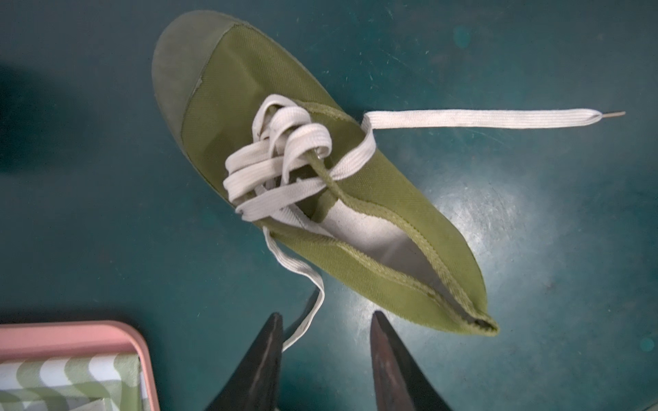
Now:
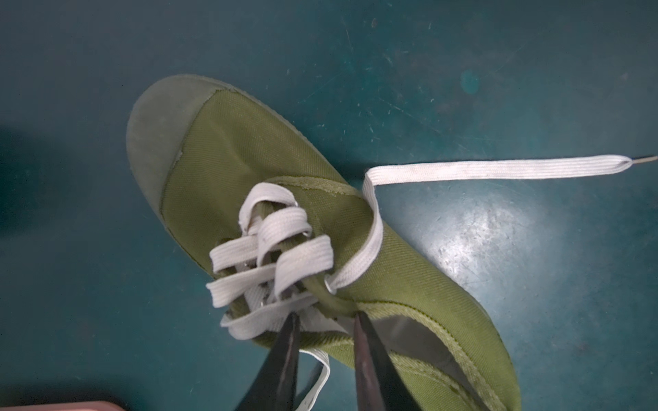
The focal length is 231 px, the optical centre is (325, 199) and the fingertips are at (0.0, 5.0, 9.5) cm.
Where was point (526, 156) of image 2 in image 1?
[509, 107]
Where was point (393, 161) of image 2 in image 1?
[389, 107]
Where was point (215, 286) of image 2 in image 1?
[232, 179]
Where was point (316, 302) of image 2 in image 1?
[317, 190]
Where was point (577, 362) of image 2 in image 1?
[544, 298]
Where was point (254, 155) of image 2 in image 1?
[267, 81]
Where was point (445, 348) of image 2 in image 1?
[425, 258]
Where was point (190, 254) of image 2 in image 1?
[205, 177]
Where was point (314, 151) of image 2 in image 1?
[318, 84]
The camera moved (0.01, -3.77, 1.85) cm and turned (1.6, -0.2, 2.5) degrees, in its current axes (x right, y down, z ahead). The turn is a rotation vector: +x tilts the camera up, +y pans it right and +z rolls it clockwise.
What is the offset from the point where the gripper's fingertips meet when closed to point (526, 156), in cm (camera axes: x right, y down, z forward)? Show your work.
Same point in image 1: (509, 107)
Lens distortion: small, but non-square pixels can throw off triangulation
Depth by eye ≈ 15.4 cm
Right of the camera ≈ 13.4 cm
Down from the camera ≈ -2.7 cm
Offset = (right, down, depth) − fingertips = (13.4, -2.7, 15.4) − (0.0, 5.0, 9.5) = (13.4, -7.7, 5.9) cm
Would the fingertips close on that exact spot? no
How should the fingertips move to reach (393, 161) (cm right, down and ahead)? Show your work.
Same point in image 1: (389, 107)
Lens distortion: small, but non-square pixels can throw off triangulation
Depth by eye ≈ 15.8 cm
Right of the camera = (x − centre x) × depth / focal length = (393 − 325) × 15.8 / 231 = 4.7 cm
Down from the camera = (y − centre y) × depth / focal length = (161 − 199) × 15.8 / 231 = -2.6 cm
Offset = (right, down, depth) − fingertips = (4.7, -2.6, 15.8) − (0.0, 5.0, 9.5) = (4.7, -7.6, 6.3) cm
Would the fingertips close on that exact spot? no
